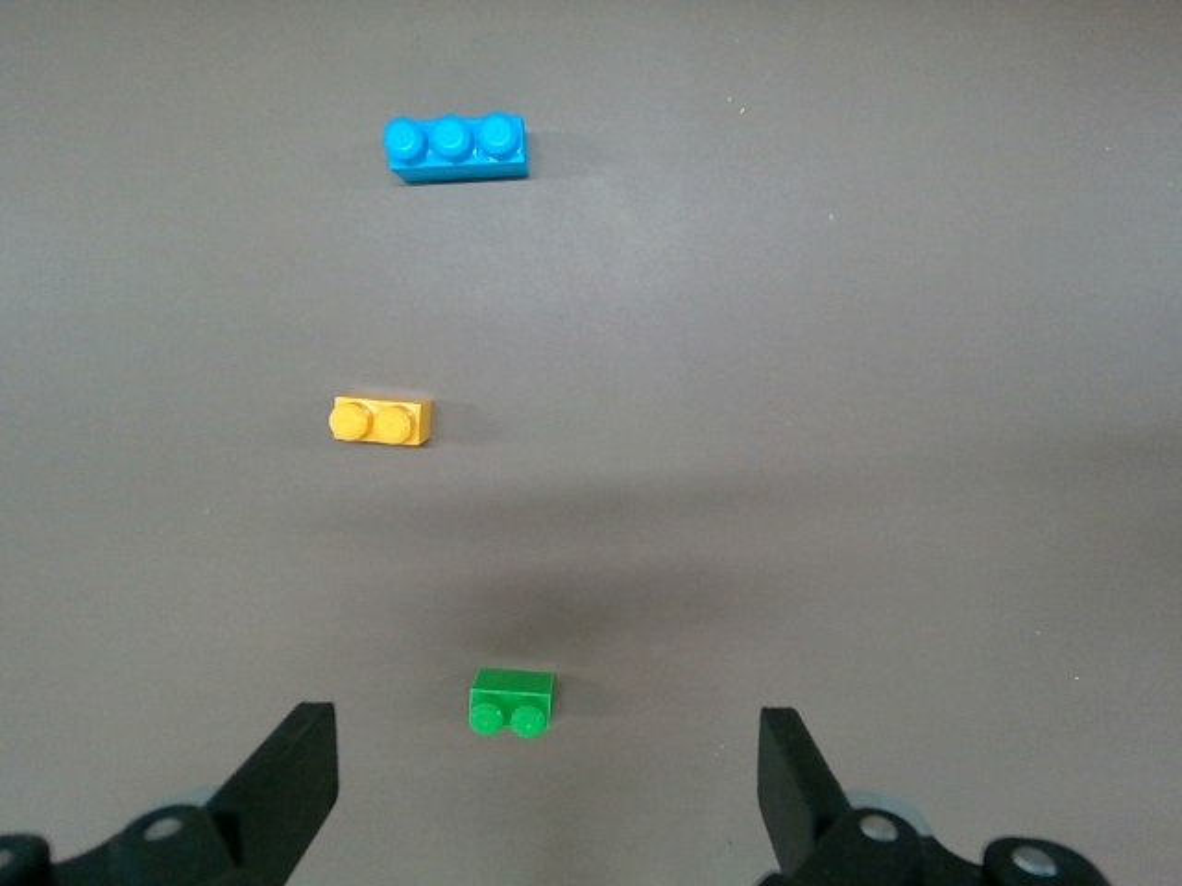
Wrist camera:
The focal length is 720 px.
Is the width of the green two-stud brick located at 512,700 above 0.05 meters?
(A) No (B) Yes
(B) Yes
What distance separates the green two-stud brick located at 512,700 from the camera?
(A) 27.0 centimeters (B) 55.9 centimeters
(B) 55.9 centimeters
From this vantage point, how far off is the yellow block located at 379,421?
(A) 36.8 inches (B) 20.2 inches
(B) 20.2 inches
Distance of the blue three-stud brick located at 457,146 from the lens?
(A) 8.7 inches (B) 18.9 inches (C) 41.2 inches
(B) 18.9 inches
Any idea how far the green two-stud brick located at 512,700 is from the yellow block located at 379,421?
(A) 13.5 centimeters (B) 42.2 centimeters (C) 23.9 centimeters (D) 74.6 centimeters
(C) 23.9 centimeters
